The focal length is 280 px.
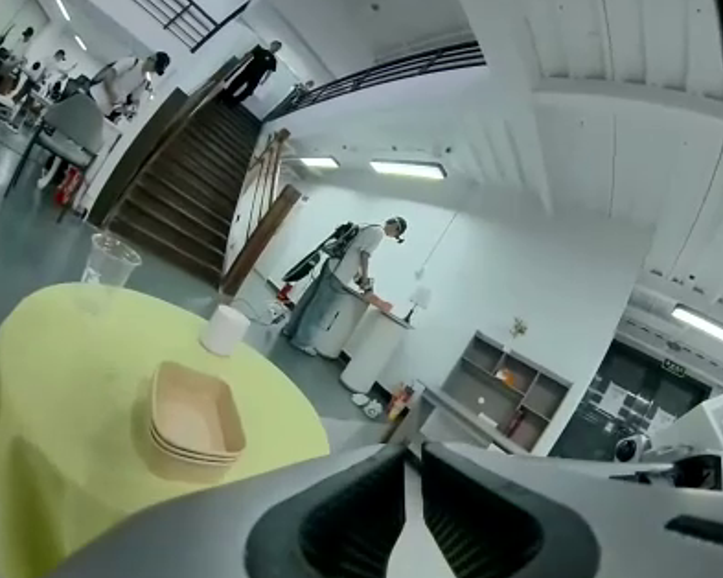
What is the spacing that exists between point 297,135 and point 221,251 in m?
2.546

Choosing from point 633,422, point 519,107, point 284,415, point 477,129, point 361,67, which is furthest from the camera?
point 361,67

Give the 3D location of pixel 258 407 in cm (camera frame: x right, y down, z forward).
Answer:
(-20.2, 22.2, 49.8)

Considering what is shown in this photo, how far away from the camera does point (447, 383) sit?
210.7cm

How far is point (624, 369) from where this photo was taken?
292.3cm

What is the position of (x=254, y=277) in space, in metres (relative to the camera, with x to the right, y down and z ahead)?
(-1.781, -0.209, 4.599)

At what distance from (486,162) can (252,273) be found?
156.89 inches

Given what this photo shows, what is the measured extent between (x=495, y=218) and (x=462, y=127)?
3.082 feet

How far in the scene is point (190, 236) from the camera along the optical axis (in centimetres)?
268.4

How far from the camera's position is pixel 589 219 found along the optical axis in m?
1.920

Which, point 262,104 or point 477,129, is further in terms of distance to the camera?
point 262,104

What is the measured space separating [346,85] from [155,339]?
197.15 inches

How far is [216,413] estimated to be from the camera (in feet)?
1.224

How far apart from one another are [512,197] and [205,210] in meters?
3.375

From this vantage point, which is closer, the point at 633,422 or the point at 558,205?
the point at 558,205

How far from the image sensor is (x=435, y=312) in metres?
2.526

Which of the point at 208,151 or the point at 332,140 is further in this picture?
the point at 332,140

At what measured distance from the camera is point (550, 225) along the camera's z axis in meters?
2.138

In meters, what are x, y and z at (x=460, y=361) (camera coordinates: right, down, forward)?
(0.804, 0.597, 2.112)

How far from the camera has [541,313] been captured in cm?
188.9

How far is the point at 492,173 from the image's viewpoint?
2595mm

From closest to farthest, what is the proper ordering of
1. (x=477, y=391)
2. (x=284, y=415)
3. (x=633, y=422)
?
(x=284, y=415) → (x=477, y=391) → (x=633, y=422)

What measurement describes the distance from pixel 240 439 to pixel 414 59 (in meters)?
4.165
